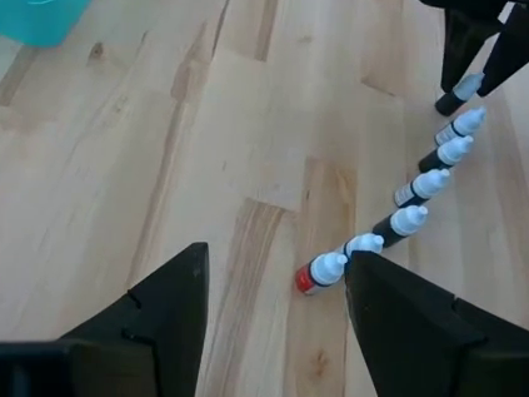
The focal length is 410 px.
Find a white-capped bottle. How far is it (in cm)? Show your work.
Pixel: (429, 183)
Endpoints: (398, 205), (447, 171)
Apparent size = sqrt((447 - 398)**2 + (205 - 171)**2) = 60 px
Real size ~ 4.4 cm
Depth = focal length * real size / apparent size = 410 * 4.4 / 60 = 30.1 cm
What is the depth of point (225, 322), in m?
0.240
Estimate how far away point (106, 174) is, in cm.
26.0
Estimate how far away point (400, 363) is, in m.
0.077
